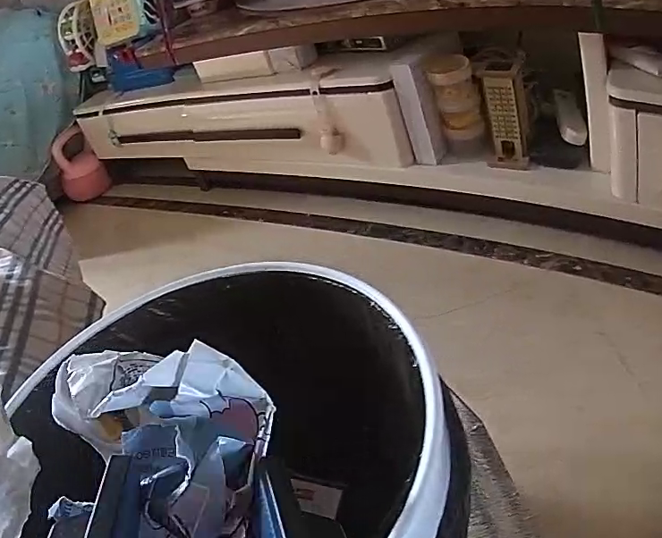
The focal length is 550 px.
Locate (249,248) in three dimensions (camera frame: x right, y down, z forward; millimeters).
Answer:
(-183, -45, 1234)

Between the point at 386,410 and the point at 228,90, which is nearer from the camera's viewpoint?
the point at 386,410

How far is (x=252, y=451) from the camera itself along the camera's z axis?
116 mm

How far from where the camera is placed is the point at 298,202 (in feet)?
4.379

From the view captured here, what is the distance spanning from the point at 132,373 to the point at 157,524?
0.143 ft

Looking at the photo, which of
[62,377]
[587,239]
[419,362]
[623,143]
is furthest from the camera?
[587,239]

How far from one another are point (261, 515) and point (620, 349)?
2.651ft

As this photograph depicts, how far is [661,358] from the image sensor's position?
722 millimetres

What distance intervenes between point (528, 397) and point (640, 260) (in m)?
0.372

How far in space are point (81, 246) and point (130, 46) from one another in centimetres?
61.5

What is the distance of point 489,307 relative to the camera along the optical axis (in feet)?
2.951

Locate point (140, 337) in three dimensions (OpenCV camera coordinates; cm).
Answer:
(-9.5, 3.4, 26.2)

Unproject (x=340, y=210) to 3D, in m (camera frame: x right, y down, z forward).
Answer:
(0.024, -0.132, 1.253)

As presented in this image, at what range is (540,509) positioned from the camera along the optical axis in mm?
602

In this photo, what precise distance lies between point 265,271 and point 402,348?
0.081 m

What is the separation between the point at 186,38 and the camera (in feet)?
3.982

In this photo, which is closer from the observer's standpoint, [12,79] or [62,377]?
[62,377]

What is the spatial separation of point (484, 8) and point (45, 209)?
75.8cm

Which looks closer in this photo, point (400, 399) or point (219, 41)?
point (400, 399)

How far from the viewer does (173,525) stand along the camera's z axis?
104 mm

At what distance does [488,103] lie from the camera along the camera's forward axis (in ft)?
3.222

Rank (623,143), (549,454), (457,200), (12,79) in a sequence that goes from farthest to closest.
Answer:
(12,79) > (457,200) > (623,143) > (549,454)

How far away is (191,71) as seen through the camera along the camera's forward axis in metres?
1.389
